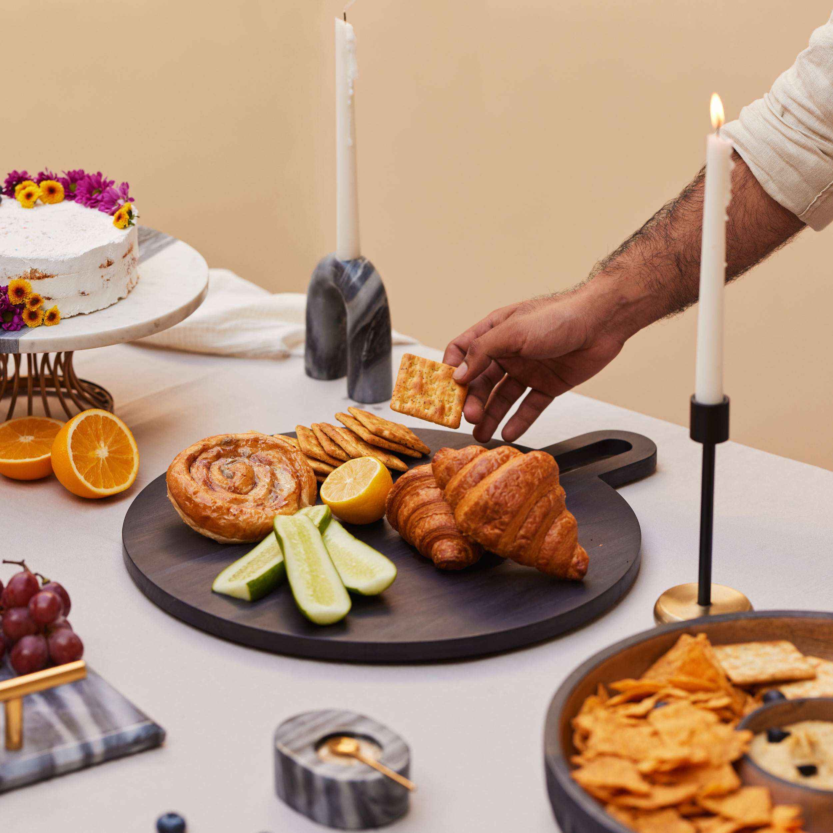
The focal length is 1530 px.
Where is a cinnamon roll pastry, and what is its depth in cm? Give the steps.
Position in the image: (239, 485)
Endpoints: (167, 493), (314, 478)
Size in pixels = sqrt((314 - 167)^2 + (493 - 478)^2) = 148 px
True size ≈ 12.0 cm
Distance = focal length * true size / size in pixels = 1530 * 12.0 / 148 = 124.1 cm
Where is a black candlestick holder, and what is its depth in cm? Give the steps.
Position in the image: (704, 588)
Endpoints: (695, 618), (712, 405)
Size in pixels = sqrt((712 - 695)^2 + (618 - 405)^2) = 214 px
True size ≈ 15.5 cm
Distance = focal length * true size / size in pixels = 1530 * 15.5 / 214 = 110.8 cm
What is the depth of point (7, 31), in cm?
228.5
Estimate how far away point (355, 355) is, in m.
1.584
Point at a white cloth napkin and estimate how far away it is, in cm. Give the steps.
Position in the image: (242, 322)
Endpoints: (137, 342), (415, 339)
Size in pixels = sqrt((415 - 137)^2 + (342 - 339)^2) = 278 px
True size ≈ 32.0 cm
Distance = focal length * true size / size in pixels = 1530 * 32.0 / 278 = 176.1 cm
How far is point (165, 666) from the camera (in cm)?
109.0
